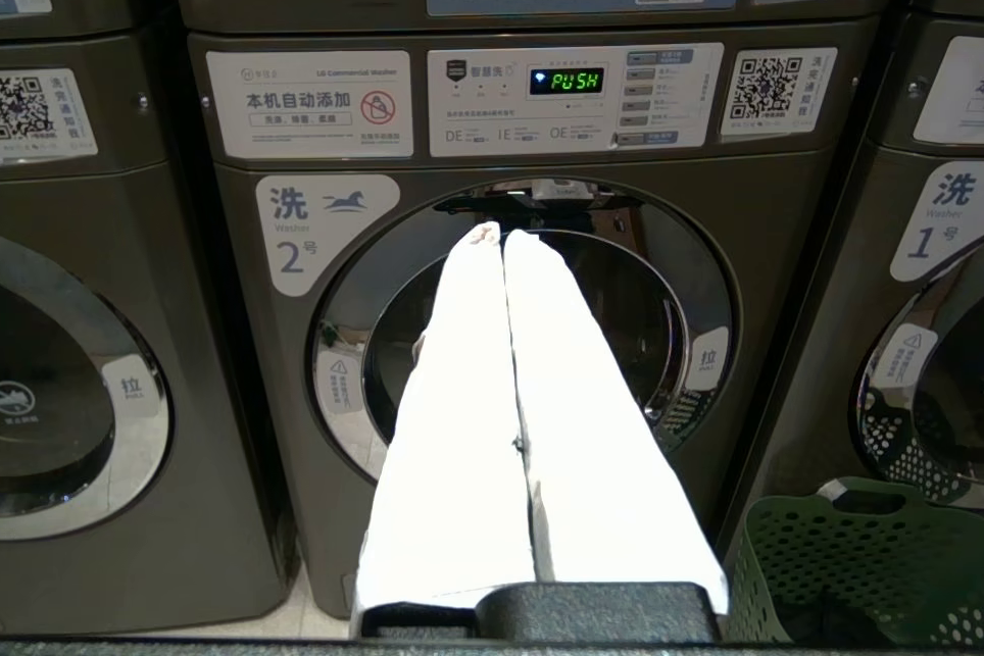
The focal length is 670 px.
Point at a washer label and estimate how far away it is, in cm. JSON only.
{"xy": [310, 103], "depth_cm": 63.8}
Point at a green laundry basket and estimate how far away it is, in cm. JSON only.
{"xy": [918, 565], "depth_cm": 103.8}
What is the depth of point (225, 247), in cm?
81.8
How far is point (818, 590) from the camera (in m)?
1.096
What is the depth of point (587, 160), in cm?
68.3
